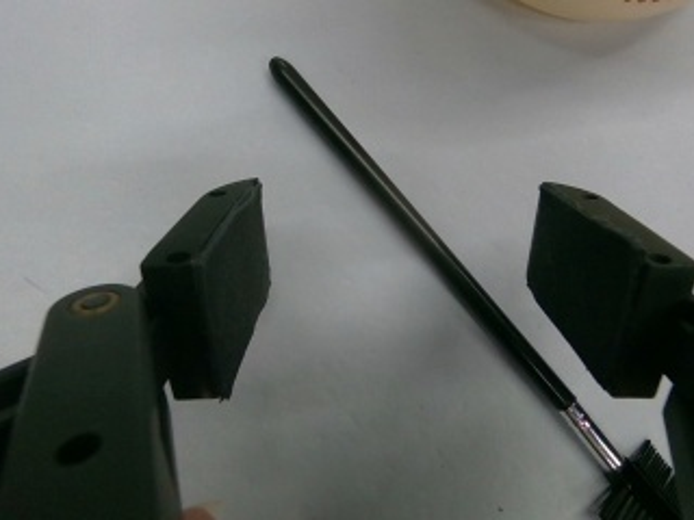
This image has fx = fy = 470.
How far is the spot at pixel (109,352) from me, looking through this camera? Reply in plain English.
Seen from the camera, the spot at pixel (109,352) lies at a depth of 63 mm.
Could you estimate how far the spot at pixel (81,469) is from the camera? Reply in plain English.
Measured from the camera, the spot at pixel (81,469) is 49 mm away.
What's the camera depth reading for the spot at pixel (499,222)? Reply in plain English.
The photo places the spot at pixel (499,222) at a depth of 124 mm.
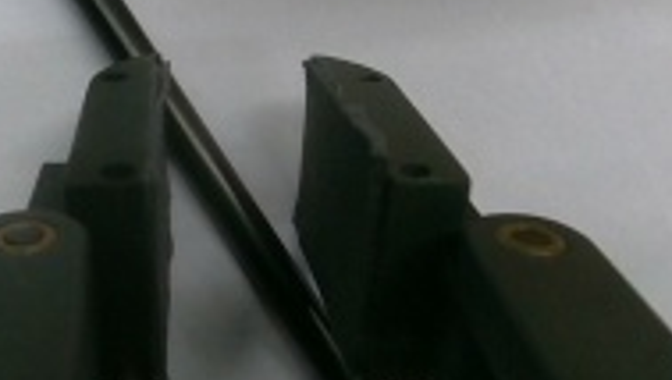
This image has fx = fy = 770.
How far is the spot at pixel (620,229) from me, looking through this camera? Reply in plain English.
Seen from the camera, the spot at pixel (620,229) lies at a depth of 121 mm.
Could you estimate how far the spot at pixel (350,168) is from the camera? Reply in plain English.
Measured from the camera, the spot at pixel (350,168) is 84 mm away.
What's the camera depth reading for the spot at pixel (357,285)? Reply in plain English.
The photo places the spot at pixel (357,285) at a depth of 83 mm.
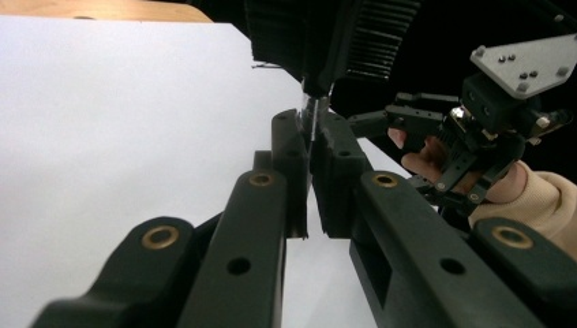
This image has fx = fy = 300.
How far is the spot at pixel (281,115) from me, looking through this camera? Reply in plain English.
Seen from the camera, the spot at pixel (281,115) lies at a depth of 113 mm.
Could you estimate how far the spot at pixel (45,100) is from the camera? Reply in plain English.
Measured from the camera, the spot at pixel (45,100) is 254 mm away.
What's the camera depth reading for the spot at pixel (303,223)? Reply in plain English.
The photo places the spot at pixel (303,223) at a depth of 93 mm.
